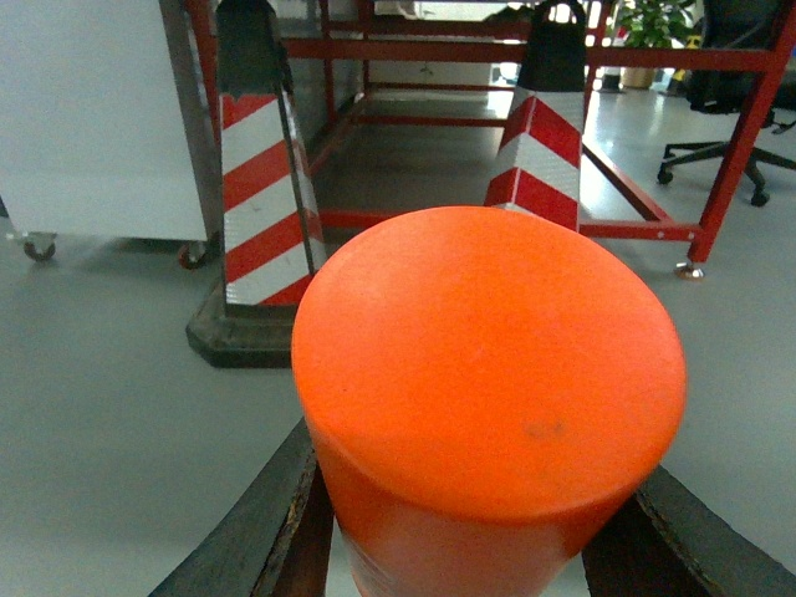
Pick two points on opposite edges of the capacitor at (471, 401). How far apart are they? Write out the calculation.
True size ≈ 4.8 cm
Opposite edges: (300, 401), (685, 401)
Apparent size = 685 - 300 = 385 px
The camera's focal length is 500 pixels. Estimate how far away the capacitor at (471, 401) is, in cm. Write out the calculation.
Depth = focal length × true size / apparent size = 500 × 4.8 / 385 = 6.2 cm
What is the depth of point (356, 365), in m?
0.061
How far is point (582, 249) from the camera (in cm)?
6.8
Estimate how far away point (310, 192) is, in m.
1.030
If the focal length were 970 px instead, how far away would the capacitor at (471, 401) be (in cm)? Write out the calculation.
Depth = focal length × true size / apparent size = 970 × 4.8 / 385 = 12.1 cm
